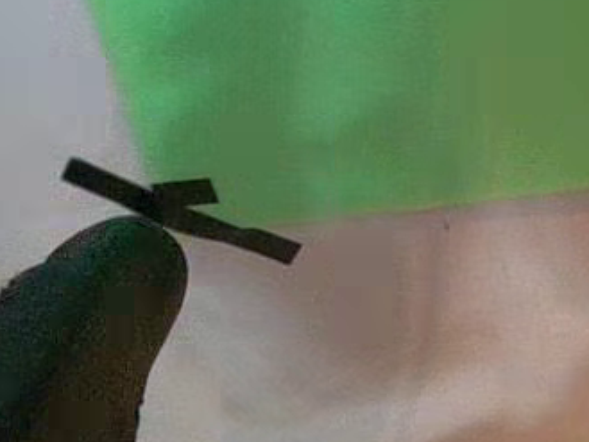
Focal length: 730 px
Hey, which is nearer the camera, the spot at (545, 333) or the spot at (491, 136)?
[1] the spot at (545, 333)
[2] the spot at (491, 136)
2
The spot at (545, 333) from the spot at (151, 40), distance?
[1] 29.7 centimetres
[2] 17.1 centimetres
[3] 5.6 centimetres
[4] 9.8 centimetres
1
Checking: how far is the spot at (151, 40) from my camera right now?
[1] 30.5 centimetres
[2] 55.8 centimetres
1
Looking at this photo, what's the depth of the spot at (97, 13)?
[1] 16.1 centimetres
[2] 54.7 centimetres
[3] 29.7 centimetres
3
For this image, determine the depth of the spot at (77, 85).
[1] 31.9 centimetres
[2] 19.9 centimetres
1
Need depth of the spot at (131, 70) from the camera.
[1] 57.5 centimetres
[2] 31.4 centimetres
2
